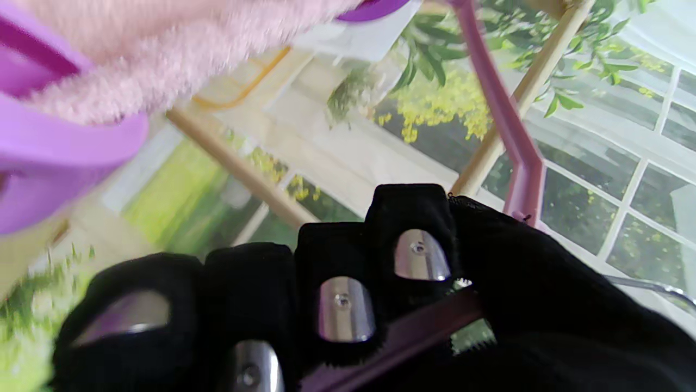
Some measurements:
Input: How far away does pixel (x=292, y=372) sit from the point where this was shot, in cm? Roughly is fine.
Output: Its depth is about 5 cm.
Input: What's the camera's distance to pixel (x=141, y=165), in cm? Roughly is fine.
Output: Depth: 46 cm.
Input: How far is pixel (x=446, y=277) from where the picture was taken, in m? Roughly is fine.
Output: 0.07 m or so.
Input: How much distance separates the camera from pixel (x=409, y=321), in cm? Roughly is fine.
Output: Pixel (x=409, y=321) sits about 7 cm away.
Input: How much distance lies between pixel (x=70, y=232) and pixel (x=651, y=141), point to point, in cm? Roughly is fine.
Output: 88 cm
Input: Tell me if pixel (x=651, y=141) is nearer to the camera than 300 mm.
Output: Nope
